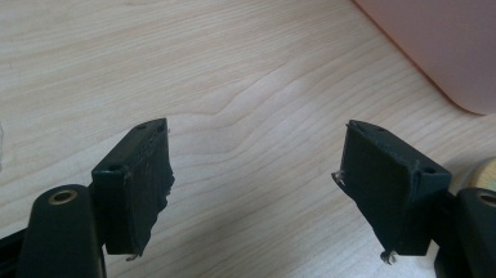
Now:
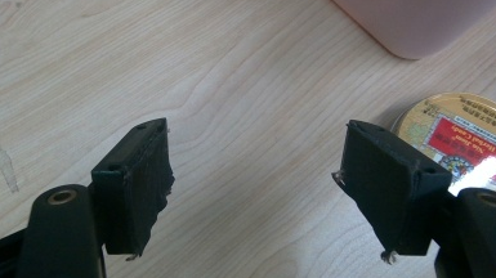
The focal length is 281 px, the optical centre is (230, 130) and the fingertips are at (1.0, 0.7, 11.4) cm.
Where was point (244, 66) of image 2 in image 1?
[292, 85]
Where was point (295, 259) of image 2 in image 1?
out of view
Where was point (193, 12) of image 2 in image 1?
[245, 23]
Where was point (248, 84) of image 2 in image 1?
[294, 105]
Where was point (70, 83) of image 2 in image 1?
[96, 64]
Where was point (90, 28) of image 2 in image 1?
[132, 17]
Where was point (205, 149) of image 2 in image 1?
[236, 167]
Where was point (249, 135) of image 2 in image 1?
[289, 160]
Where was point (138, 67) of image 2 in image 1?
[175, 64]
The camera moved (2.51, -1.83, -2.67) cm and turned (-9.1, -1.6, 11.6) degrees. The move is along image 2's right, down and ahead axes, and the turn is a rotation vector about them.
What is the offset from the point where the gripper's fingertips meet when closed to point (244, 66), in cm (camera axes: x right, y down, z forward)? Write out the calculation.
Match in image 1: (292, 85)
Lens distortion: small
With the camera's turn undone = (292, 85) rotated by (9.1, 1.6, -11.6) degrees = (288, 24)
Shift in x = 288 − 244 = 44 px
Pixels from centre = 288 − 230 = 58 px
Depth = (focal length × move right − pixels from centre × move ahead) / shift = (281 × 2.51 − 58 × (-2.67)) / 44 = (705.31 − (-154.86)) / 44 = 860.17 / 44 = 19.5 cm
Right of the camera = (x − centre x) × depth / focal length = (244 − 230) × 19.5 / 281 = 1.0 cm
Down from the camera = (y − centre y) × depth / focal length = (66 − 130) × 19.5 / 281 = -4.4 cm
Offset = (right, down, depth) − fingertips = (1.0, -4.4, 19.5) − (1.0, 0.7, 11.4) = (0.0, -5.1, 8.1) cm
Is that point where the fingertips would close? no
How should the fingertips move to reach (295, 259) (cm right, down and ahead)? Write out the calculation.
Match in image 1: out of view, so can't triangulate
Estimated depth ≈ 15.9 cm
Right of the camera = (x − centre x) × depth / focal length = (295 − 230) × 15.9 / 281 = 3.7 cm
Down from the camera = (y − centre y) × depth / focal length = (259 − 130) × 15.9 / 281 = 7.3 cm
Offset = (right, down, depth) − fingertips = (3.7, 7.3, 15.9) − (1.0, 0.7, 11.4) = (2.7, 6.6, 4.5) cm
Is that point where the fingertips would close? no
